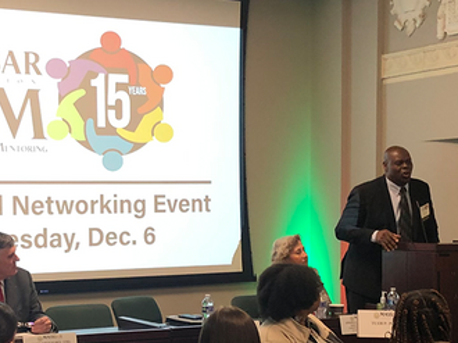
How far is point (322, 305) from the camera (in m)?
4.992
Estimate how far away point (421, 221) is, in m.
5.598
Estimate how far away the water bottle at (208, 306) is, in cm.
502.7
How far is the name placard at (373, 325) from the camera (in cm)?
468.4
